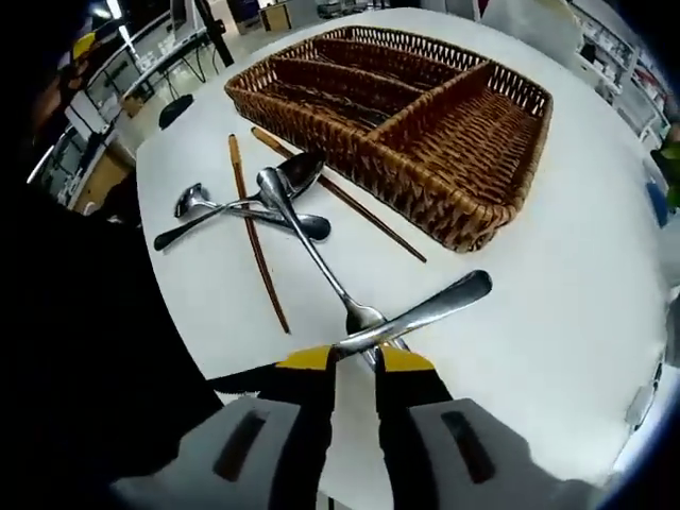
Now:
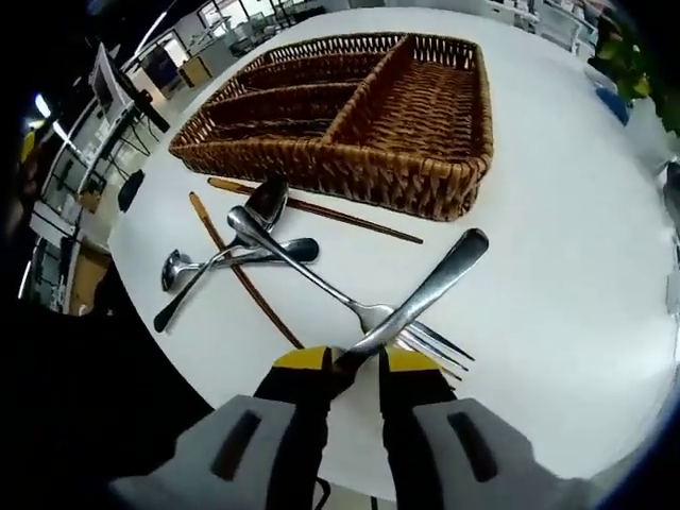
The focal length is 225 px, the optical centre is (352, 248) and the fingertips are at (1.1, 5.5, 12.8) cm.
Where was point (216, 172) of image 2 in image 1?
[261, 124]
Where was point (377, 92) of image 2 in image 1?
[439, 106]
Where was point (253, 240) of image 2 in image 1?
[273, 203]
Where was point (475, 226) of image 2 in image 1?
[483, 268]
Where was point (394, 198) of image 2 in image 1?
[416, 211]
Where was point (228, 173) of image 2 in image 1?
[273, 129]
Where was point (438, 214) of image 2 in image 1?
[449, 241]
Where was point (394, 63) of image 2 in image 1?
[466, 83]
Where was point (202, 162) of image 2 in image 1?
[252, 110]
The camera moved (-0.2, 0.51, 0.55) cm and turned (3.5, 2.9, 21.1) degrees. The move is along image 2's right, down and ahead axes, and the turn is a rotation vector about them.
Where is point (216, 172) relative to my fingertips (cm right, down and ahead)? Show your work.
Same point in image 1: (261, 124)
Lens distortion: too large to triangulate
Depth ~ 21.1 cm
Right of the camera ~ -15.4 cm
Down from the camera ~ -8.6 cm
Offset = (right, down, depth) - fingertips = (-15.4, -8.6, 21.1) - (1.1, 5.5, 12.8) = (-16.5, -14.1, 8.3) cm
If I closed now, would that point be between the fingertips? no
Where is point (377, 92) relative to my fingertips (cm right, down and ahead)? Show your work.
Same point in image 1: (439, 106)
Lens distortion: too large to triangulate
Depth ~ 16.8 cm
Right of the camera ~ 2.3 cm
Down from the camera ~ -14.1 cm
Offset = (right, down, depth) - fingertips = (2.3, -14.1, 16.8) - (1.1, 5.5, 12.8) = (1.2, -19.6, 4.0) cm
If I closed now, would that point be between the fingertips? no
